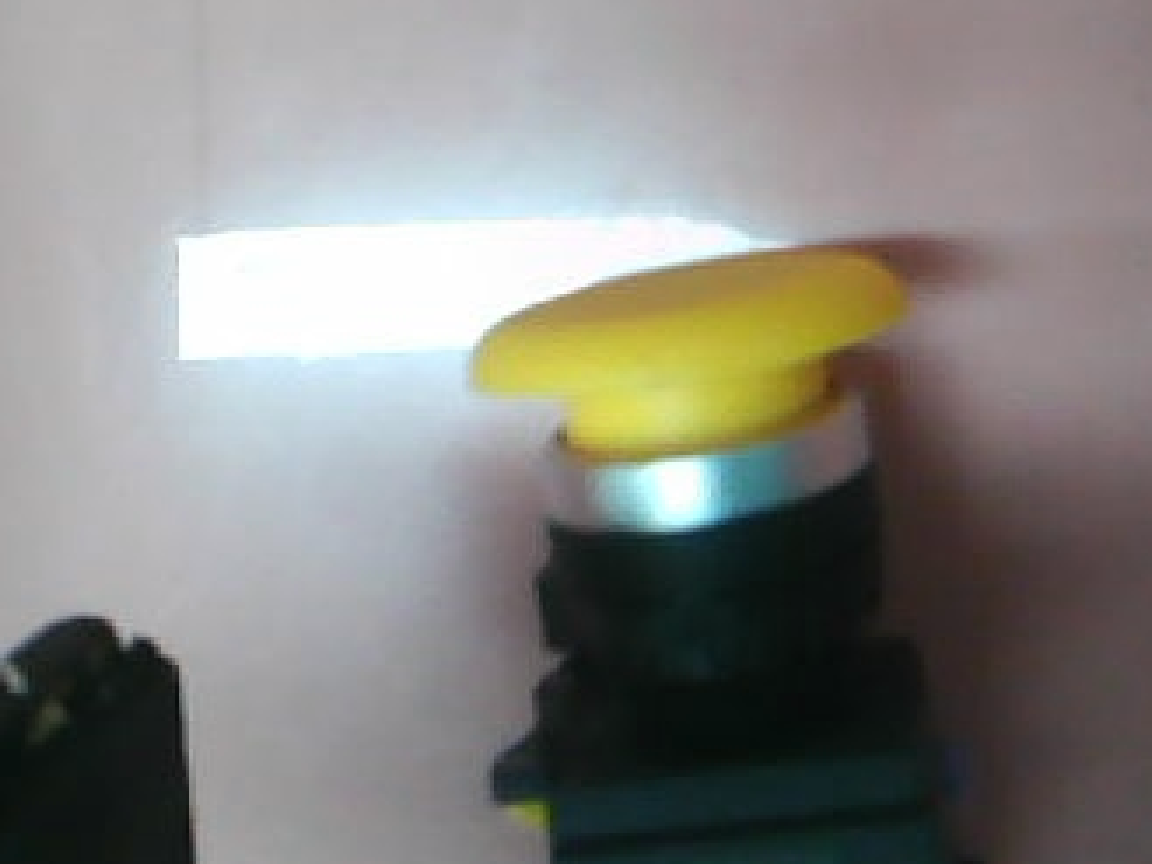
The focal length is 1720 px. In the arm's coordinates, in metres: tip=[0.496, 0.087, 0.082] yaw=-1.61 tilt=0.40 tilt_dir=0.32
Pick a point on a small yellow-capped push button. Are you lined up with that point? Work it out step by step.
Small yellow-capped push button: pixel (667, 362)
Going straight down, the gripper lands at: (770, 650)
Gap right in the image ~ -0.007 m
Gap up in the image ~ 0.025 m
Image right, in the arm's axes = (cos(yaw), sin(yaw)) = (cos(-1.61), sin(-1.61)) = (-0.039, -0.999)
Image up, in the arm's axes = (-sin(yaw), cos(yaw)) = (0.999, -0.039)
Move = gap right * image right + gap up * image up = -0.007 * (-0.039, -0.999) + 0.025 * (0.999, -0.039) = (0.025, 0.006) m
New position = tip + move = (0.496, 0.087) + (0.025, 0.006) = (0.521, 0.093) m
Distance to move = sqrt(0.025**2 + 0.006**2) = 0.026 m
Lined up (within 0.02 m)? 0.026 >= 0.02, so no
